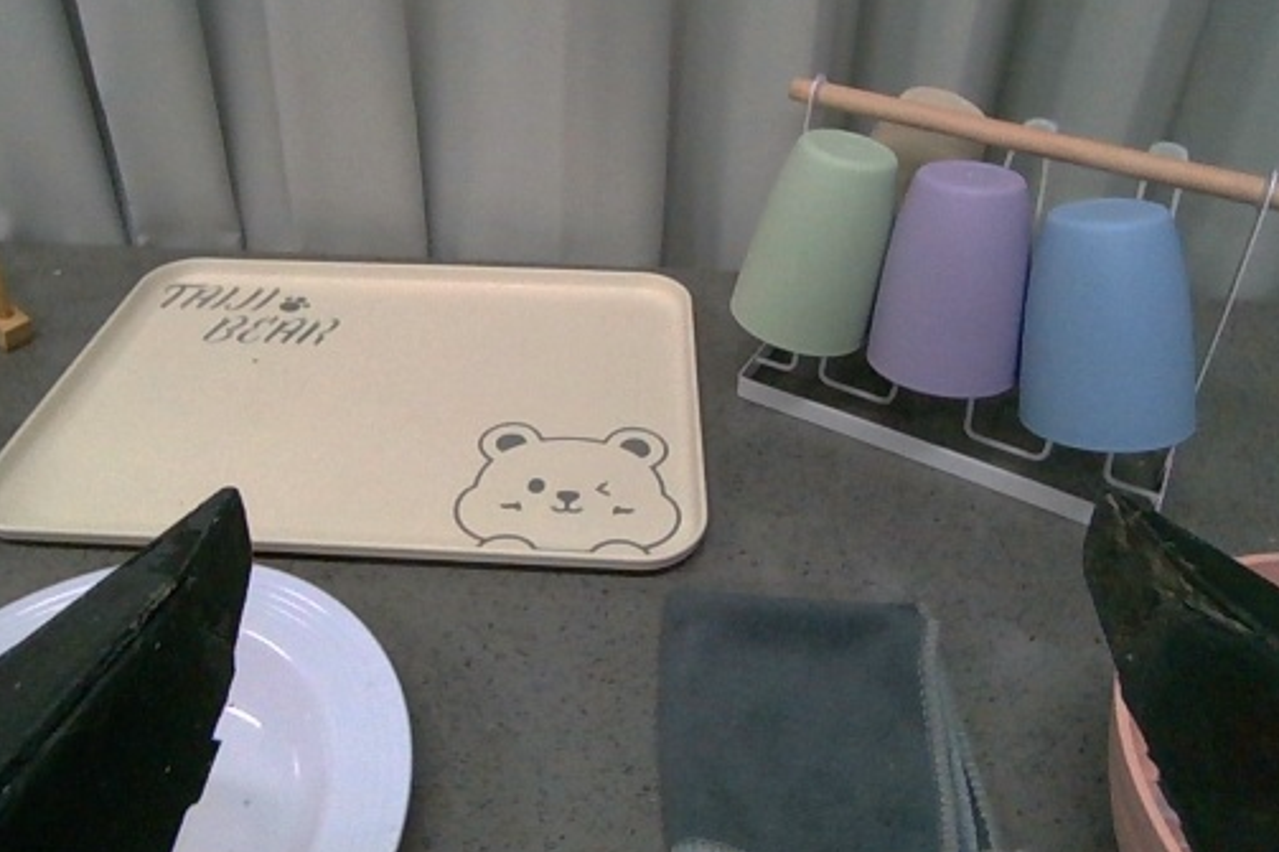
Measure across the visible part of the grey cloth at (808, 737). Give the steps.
Real size ≈ 12.3 cm
Edges: (659, 737), (964, 737)
Size in pixels = 964 − 659 = 305 px
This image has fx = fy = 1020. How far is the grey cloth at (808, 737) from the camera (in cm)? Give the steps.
Distance = focal length × real size ÷ size in pixels = 1020 × 12.3 ÷ 305 = 41.1 cm
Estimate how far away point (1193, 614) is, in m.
0.08
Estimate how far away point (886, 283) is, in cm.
54.4
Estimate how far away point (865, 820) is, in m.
0.38
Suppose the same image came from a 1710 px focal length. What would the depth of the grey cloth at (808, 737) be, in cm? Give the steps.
Distance = focal length × real size ÷ size in pixels = 1710 × 12.3 ÷ 305 = 69.0 cm
